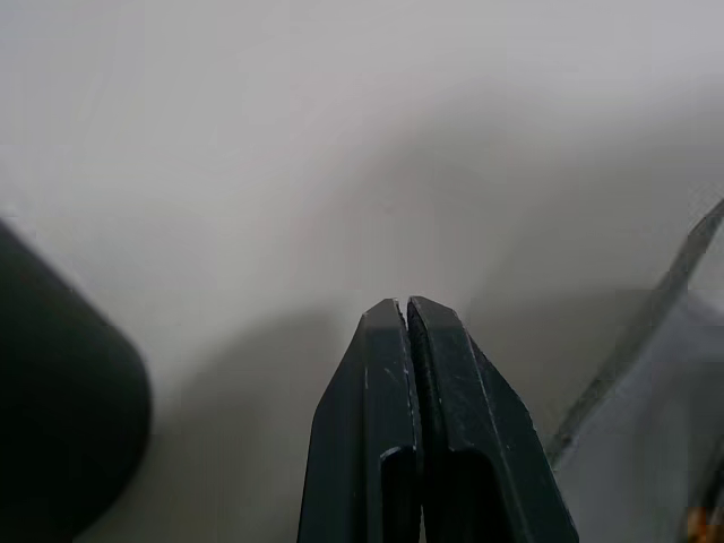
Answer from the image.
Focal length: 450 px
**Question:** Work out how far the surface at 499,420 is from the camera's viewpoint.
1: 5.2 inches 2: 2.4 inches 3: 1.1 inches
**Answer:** 2

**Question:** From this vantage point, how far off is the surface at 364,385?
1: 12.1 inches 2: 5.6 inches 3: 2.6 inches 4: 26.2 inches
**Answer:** 3

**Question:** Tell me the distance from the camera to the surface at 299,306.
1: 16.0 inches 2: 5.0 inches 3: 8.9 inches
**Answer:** 2

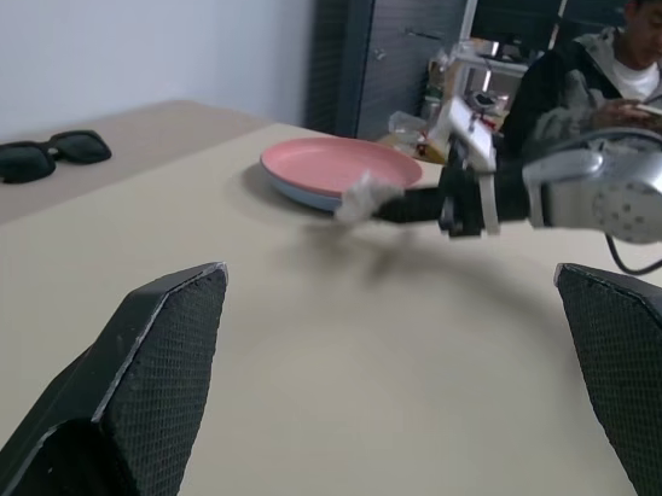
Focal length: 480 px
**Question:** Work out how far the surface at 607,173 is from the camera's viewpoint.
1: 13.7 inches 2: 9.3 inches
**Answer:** 1

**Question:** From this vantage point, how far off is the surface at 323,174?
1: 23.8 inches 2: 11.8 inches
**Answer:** 1

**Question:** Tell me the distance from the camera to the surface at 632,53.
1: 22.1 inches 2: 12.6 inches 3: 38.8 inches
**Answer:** 3

